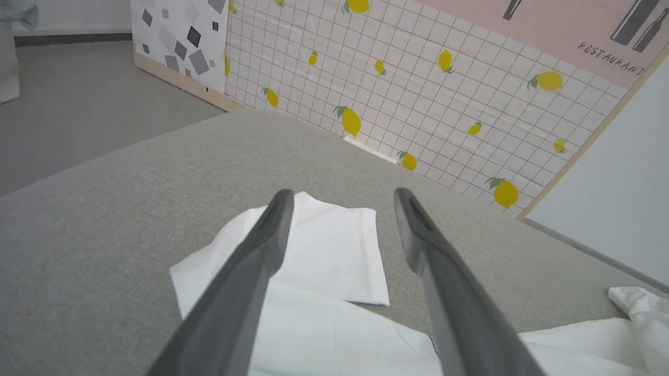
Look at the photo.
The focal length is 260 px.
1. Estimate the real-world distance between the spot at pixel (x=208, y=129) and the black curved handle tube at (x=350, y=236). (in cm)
The camera can't see the black curved handle tube from here.
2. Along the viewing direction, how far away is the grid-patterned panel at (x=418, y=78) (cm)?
about 80.3 centimeters
